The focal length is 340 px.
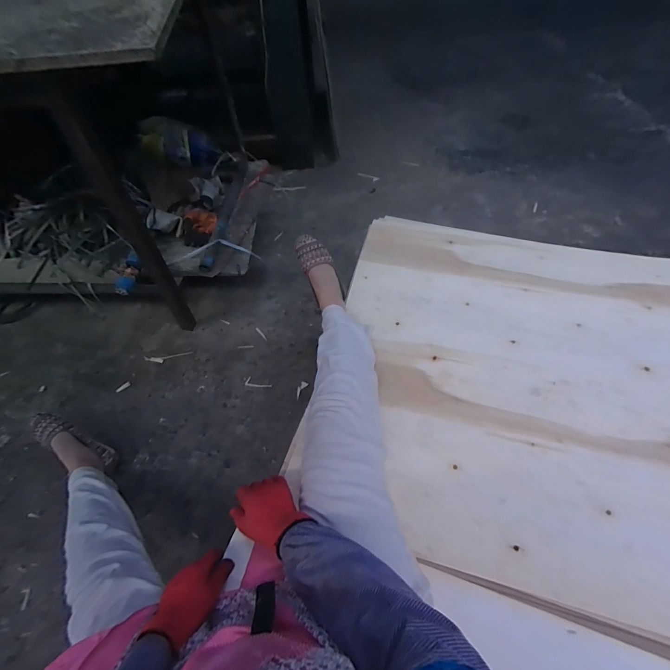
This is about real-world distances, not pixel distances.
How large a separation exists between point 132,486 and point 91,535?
0.26 metres

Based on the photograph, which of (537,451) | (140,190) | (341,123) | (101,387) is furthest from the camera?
(341,123)

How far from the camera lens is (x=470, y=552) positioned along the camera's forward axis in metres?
0.56

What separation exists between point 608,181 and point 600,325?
1.27 meters

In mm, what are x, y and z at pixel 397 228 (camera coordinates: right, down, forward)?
(193, -327, 1040)

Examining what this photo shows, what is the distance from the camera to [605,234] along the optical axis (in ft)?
4.57

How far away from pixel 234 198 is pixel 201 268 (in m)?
0.43

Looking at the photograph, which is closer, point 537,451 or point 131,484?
point 537,451

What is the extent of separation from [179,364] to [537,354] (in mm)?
1040

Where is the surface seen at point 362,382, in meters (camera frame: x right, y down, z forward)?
(0.054, 0.095, 0.674)

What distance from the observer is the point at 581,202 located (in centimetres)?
150.7

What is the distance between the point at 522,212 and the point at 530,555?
1.41 metres

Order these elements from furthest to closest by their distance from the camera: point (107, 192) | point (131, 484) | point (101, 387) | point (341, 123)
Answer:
point (341, 123) > point (101, 387) > point (131, 484) > point (107, 192)

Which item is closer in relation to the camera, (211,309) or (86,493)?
(86,493)

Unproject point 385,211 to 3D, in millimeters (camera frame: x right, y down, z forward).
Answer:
(238, -579, 1584)

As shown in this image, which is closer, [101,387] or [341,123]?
[101,387]

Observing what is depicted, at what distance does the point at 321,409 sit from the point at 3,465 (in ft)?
3.40

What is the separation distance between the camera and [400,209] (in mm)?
1573

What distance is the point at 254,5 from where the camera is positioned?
140.0 centimetres

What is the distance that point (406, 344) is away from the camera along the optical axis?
79.2cm

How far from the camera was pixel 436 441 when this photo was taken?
65.1 cm

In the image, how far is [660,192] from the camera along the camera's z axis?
153.9 cm

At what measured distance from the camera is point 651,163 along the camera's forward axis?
1.68 meters
